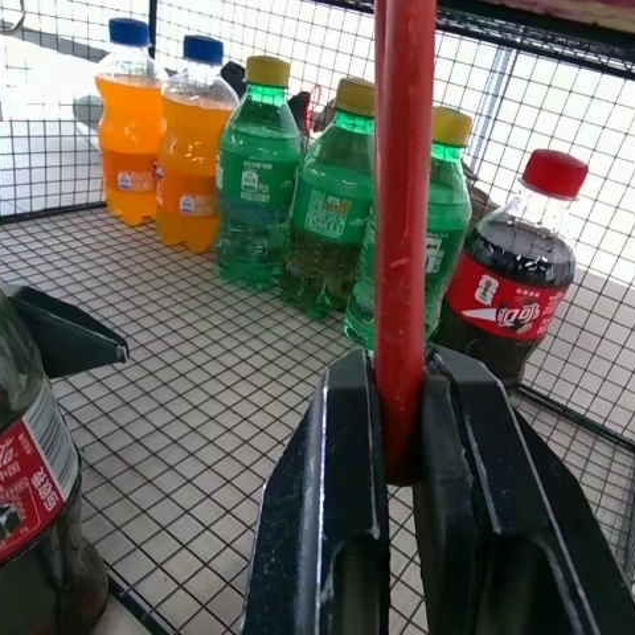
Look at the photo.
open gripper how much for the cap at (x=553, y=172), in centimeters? 2.9 centimeters
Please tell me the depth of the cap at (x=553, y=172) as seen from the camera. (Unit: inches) 10.3 inches
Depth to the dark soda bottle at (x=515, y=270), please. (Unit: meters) 0.273 meters
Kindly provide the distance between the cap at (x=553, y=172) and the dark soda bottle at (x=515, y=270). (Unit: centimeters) 5.2 centimeters
